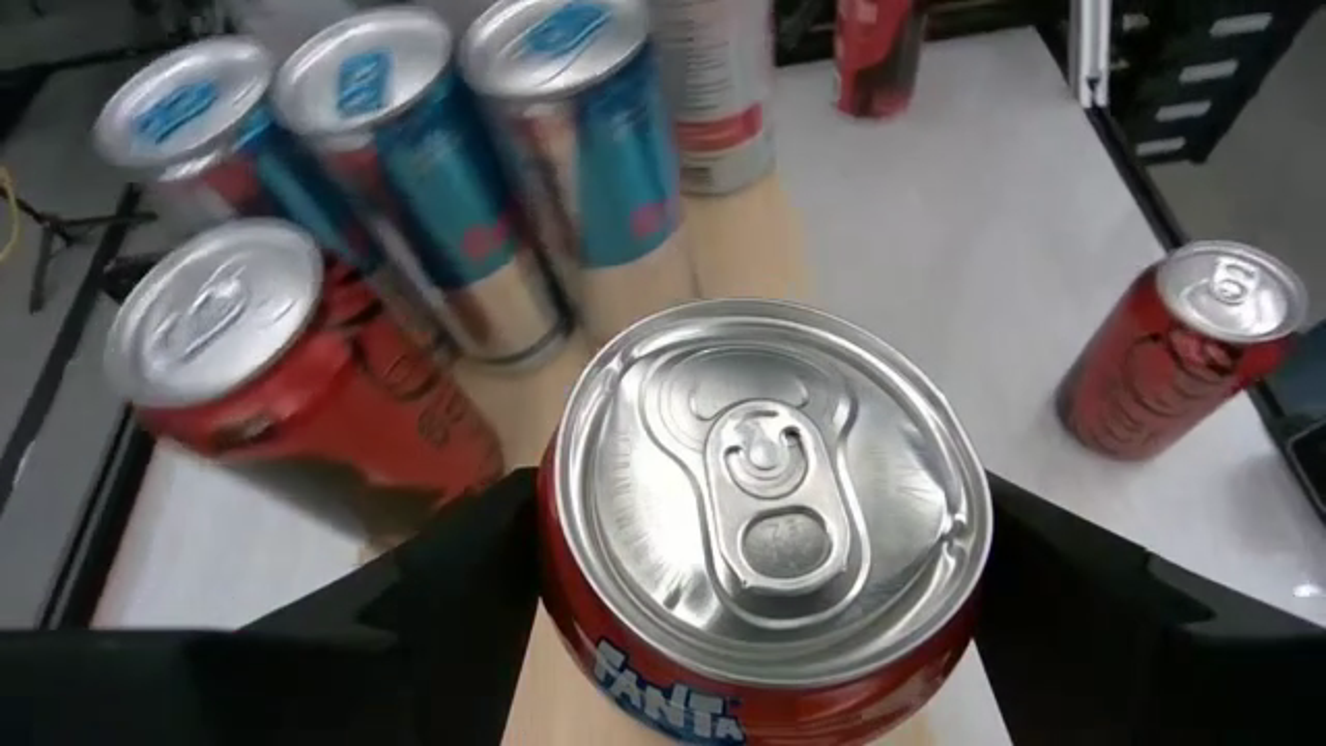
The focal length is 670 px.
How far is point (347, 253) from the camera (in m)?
0.222
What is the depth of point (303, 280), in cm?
16.5
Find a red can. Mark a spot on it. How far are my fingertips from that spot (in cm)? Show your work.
Where the fingertips would meet: at (731, 496), depth ≈ 11.0 cm
Red can: at (1194, 334), depth ≈ 28.6 cm
Forward = object depth − fingertip depth = 28.6 − 11.0 = 17.6 cm
Right of the fingertips ≈ 21.6 cm
Down from the fingertips ≈ -3.8 cm
Straight-line distance = √(forward² + right² + down²) = √(17.6² + 21.6² + (-3.8)²) = 28.1 cm
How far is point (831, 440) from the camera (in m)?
0.090
